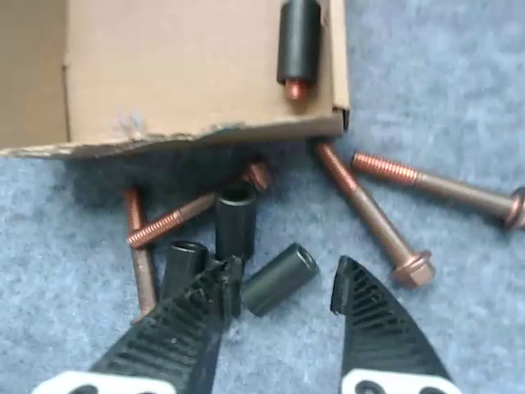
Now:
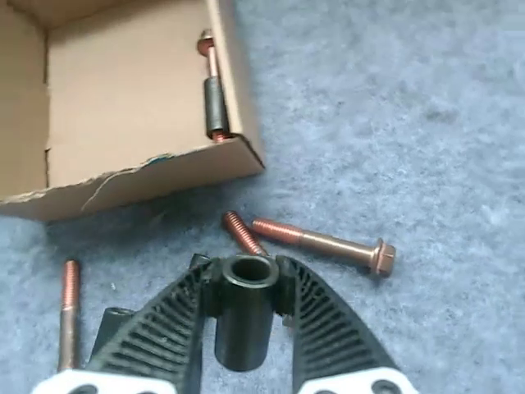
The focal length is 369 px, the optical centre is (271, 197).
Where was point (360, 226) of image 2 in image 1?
[492, 167]
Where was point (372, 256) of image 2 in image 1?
[510, 209]
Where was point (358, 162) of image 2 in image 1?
[499, 87]
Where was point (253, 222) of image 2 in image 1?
[355, 157]
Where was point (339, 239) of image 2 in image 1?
[465, 183]
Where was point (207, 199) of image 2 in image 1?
hidden
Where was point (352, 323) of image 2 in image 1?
on the gripper
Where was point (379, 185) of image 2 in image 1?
[523, 118]
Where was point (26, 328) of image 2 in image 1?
[76, 262]
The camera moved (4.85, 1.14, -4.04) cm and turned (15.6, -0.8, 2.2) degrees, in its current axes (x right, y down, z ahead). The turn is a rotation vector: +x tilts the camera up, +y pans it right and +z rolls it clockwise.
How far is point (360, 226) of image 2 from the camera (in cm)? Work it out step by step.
Match in image 1: (492, 167)
Lens distortion: small
Without the rotation = (492, 167) rotated by (-15.6, 0.8, -2.2) degrees = (502, 260)
Shift in x = 502 − 360 = 142 px
Pixels from centre = 502 − 271 = 231 px
Depth = (focal length × move right − pixels from centre × move ahead) ÷ shift = (369 × 4.85 − 231 × (-4.04)) ÷ 142 = (1789.65 − (-933.24)) ÷ 142 = 2722.89 ÷ 142 = 19.2 cm
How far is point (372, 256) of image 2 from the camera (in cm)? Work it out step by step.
Match in image 1: (510, 209)
Lens distortion: small
Without the rotation = (510, 209) rotated by (-15.6, 0.8, -2.2) degrees = (531, 304)
Shift in x = 531 − 372 = 159 px
Pixels from centre = 531 − 271 = 260 px
Depth = (focal length × move right − pixels from centre × move ahead) ÷ shift = (369 × 4.85 − 260 × (-4.04)) ÷ 159 = (1789.65 − (-1050.4)) ÷ 159 = 2840.05 ÷ 159 = 17.9 cm
